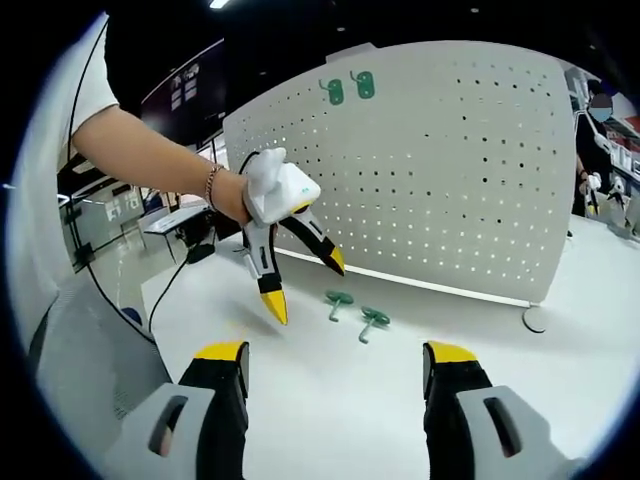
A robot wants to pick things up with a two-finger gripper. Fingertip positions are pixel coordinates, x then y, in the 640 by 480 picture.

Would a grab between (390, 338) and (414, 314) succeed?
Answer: No

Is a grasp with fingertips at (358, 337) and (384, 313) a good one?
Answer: Yes

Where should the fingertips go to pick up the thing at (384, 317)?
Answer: [[374, 342], [376, 305]]

